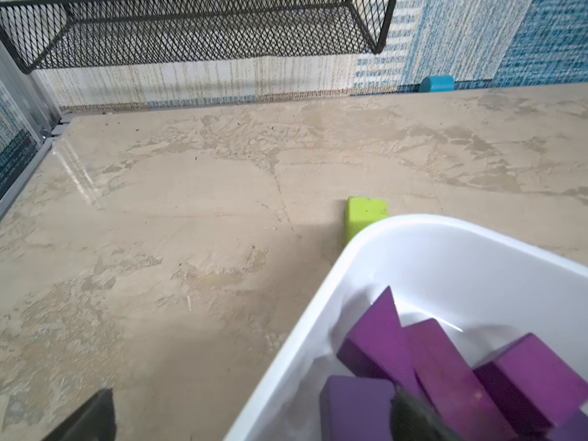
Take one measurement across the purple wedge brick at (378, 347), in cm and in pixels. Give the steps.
Actual size: about 3.4 cm
Edges: (340, 359), (405, 340)
Size in pixels = sqrt((405 - 340)^2 + (359 - 340)^2) = 68 px
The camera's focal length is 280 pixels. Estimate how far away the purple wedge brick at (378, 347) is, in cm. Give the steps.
Distance from the camera = focal length * actual size / size in pixels = 280 * 3.4 / 68 = 14.0 cm
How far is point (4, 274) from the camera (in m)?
0.216
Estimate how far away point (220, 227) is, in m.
0.231
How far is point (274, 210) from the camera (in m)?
0.239
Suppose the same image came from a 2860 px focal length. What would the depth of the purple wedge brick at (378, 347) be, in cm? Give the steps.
Distance from the camera = focal length * actual size / size in pixels = 2860 * 3.4 / 68 = 143.0 cm
